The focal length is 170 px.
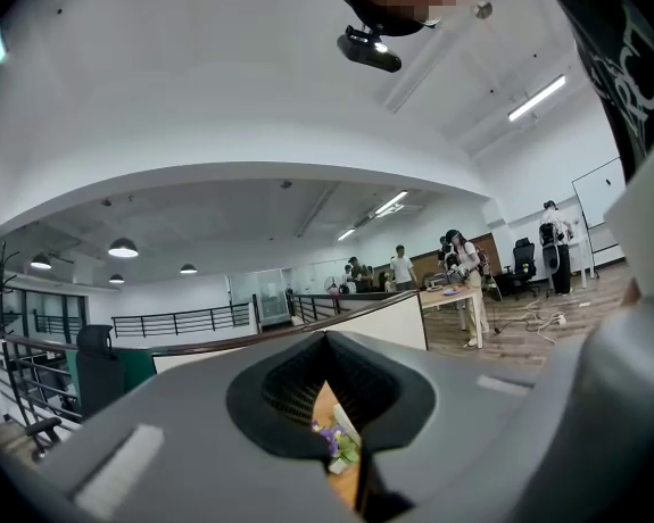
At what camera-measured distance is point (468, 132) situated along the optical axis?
2459mm

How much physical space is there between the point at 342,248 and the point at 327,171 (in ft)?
16.297

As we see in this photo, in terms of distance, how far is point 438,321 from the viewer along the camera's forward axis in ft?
9.998

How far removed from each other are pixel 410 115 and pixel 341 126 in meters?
1.812

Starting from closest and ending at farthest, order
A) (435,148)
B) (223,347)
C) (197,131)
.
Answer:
1. (223,347)
2. (197,131)
3. (435,148)

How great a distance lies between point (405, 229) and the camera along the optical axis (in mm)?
5222

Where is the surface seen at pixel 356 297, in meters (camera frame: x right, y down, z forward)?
(0.410, 0.503, 2.357)

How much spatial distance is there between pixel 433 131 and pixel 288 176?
306.1 cm

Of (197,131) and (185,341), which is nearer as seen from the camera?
(197,131)

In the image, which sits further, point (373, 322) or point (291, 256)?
point (291, 256)

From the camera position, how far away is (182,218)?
3.778 meters

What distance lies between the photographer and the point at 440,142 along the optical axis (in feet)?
7.715

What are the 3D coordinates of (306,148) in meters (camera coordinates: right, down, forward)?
(-0.175, -0.948, 1.265)

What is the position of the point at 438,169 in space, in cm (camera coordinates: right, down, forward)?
(161.5, -130.8, 202.0)

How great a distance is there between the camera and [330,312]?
337.1cm

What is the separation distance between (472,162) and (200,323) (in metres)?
9.424

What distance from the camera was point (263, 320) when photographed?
6682mm

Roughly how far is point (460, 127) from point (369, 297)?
3.887 metres

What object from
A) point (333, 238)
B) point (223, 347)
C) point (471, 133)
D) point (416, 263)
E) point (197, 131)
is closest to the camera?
point (223, 347)

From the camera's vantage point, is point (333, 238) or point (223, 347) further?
point (333, 238)

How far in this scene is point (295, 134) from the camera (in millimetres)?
1254

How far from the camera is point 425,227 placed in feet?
15.465

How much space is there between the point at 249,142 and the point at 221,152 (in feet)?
0.771
